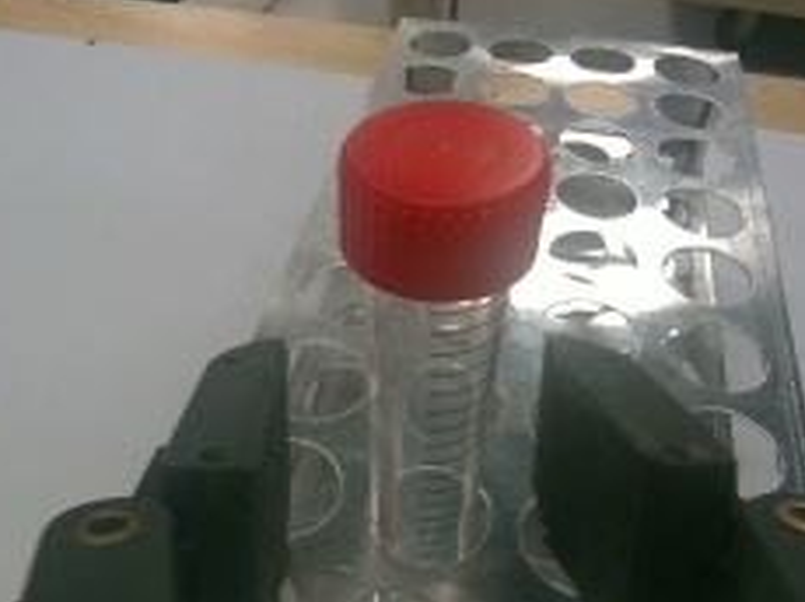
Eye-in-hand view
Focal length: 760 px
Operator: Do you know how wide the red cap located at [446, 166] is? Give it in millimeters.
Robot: 19 mm.
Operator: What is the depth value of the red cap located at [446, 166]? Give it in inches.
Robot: 2.8 in.
